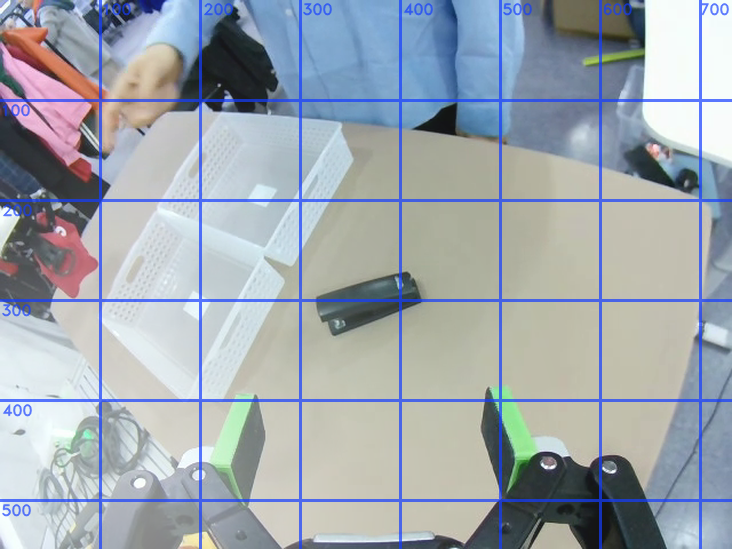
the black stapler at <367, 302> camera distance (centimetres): 46.3
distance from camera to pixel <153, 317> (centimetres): 64.8
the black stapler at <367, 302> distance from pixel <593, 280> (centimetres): 25.7
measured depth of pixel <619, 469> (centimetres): 8.4
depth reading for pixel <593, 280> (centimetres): 41.8
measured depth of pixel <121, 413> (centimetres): 76.1
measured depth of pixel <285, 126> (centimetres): 61.8
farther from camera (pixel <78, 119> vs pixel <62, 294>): pixel <78, 119>
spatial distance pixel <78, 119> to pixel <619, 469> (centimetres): 208.5
